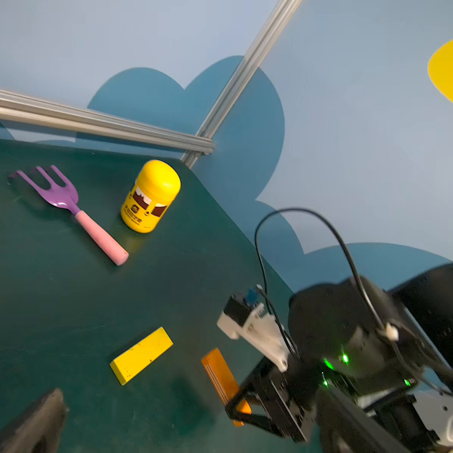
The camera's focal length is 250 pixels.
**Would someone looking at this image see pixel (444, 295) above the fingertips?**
Yes.

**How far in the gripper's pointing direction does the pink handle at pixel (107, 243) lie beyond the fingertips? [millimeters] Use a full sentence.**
The along-axis distance from the fingertips to the pink handle at pixel (107, 243) works out to 276 mm.

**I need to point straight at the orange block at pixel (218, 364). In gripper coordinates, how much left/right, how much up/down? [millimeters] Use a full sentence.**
The sideways and vertical offset from the gripper's axis to the orange block at pixel (218, 364) is 37 mm right and 196 mm down.

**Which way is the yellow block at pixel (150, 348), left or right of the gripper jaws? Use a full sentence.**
With the gripper as reference, the yellow block at pixel (150, 348) sits to the left.

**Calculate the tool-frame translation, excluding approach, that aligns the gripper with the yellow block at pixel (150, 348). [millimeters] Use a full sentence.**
The in-plane displacement from the gripper axis to the yellow block at pixel (150, 348) amounts to 51 mm left and 173 mm down.

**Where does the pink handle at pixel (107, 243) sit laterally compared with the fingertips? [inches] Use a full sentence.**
The horizontal offset in the image from the tool tip to the pink handle at pixel (107, 243) is 4.9 in left.

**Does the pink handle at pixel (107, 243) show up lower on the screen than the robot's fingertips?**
No.

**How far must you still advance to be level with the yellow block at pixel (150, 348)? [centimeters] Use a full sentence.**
The forward distance from the fingertips along the tool axis to the yellow block at pixel (150, 348) is 17.1 cm.

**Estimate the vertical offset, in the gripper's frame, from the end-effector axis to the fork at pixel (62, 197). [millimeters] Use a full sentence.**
In the tool frame, the vertical correction needed to align with the fork at pixel (62, 197) is 29 mm down.

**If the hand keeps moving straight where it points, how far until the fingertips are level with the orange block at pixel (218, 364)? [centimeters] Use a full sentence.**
The fingertips would draw level with the orange block at pixel (218, 364) after a forward move of 16.7 cm.

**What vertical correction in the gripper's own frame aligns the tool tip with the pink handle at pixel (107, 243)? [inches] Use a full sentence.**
For the arm to point straight at the pink handle at pixel (107, 243), its up/down shift in gripper coordinates is 3.4 in down.

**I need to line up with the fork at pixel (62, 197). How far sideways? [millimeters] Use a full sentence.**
The horizontal offset in the image from the tool tip to the fork at pixel (62, 197) is 194 mm left.

